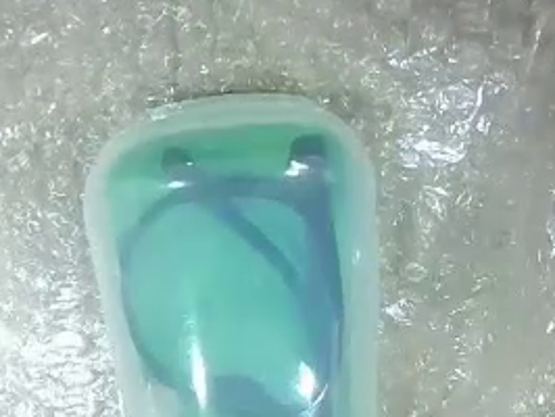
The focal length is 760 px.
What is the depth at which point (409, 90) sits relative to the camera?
0.173 m

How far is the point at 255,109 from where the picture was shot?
0.157m

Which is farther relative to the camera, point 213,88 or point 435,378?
point 435,378

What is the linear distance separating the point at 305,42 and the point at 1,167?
2.98 inches

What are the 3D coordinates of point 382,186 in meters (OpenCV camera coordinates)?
(0.025, -0.005, 0.178)

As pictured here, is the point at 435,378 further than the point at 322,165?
Yes

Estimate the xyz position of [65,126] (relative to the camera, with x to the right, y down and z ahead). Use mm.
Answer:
(-48, -19, 167)

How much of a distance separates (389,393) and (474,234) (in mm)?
52

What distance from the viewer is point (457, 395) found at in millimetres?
207

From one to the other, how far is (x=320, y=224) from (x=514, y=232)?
0.059 meters

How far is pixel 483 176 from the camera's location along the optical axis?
182mm

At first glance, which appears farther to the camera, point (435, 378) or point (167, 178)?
point (435, 378)

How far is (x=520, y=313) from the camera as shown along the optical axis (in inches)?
7.79

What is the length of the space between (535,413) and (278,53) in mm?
132

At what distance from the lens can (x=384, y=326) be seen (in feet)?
0.640

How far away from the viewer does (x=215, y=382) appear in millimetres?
171

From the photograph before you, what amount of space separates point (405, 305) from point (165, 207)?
7.1 centimetres

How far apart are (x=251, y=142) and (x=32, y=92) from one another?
0.170ft

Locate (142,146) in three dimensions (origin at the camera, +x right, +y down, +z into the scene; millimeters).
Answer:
(-28, -13, 156)

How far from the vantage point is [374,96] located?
0.564 ft

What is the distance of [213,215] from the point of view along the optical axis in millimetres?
160
